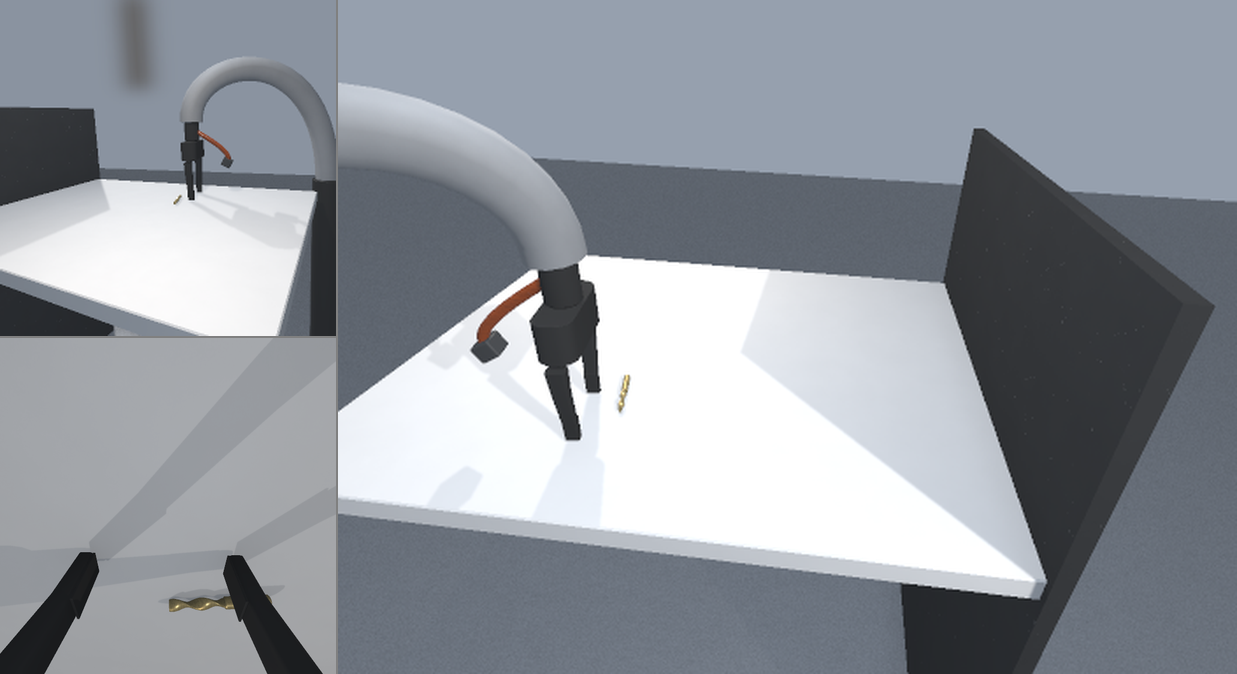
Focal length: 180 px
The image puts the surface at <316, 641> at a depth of 18 cm.
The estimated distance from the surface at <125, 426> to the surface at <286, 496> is 10 cm.
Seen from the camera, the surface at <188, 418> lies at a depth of 8 cm.
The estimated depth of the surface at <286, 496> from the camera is 10 cm.
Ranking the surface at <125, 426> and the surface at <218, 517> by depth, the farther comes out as the surface at <218, 517>.
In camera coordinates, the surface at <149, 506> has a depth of 11 cm.
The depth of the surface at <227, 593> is 14 cm.
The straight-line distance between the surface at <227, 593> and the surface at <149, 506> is 10 cm.
